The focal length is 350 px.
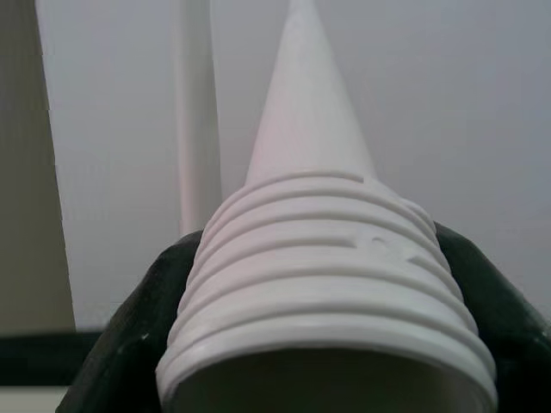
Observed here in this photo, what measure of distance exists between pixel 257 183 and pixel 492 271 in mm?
49

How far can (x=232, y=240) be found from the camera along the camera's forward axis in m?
0.060

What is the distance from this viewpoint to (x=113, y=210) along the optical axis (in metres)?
0.455

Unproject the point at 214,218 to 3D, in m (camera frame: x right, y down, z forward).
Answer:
(-0.013, 0.003, 0.071)

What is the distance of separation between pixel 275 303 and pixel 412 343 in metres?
0.022

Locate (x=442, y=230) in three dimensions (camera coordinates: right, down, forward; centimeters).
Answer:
(3.8, 0.6, 7.8)

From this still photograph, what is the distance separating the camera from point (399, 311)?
0.054 meters

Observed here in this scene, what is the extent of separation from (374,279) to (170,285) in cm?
3.8

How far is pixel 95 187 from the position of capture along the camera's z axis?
458mm

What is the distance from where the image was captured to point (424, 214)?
0.070 m

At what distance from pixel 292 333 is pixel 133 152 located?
443mm

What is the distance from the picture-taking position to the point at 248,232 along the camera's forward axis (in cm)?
6.0

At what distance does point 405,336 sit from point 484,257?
31 mm

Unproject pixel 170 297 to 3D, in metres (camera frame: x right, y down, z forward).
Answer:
(-0.020, 0.018, 0.065)

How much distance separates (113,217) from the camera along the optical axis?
0.455 m

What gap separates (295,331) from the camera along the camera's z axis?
0.174ft

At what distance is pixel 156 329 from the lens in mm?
61
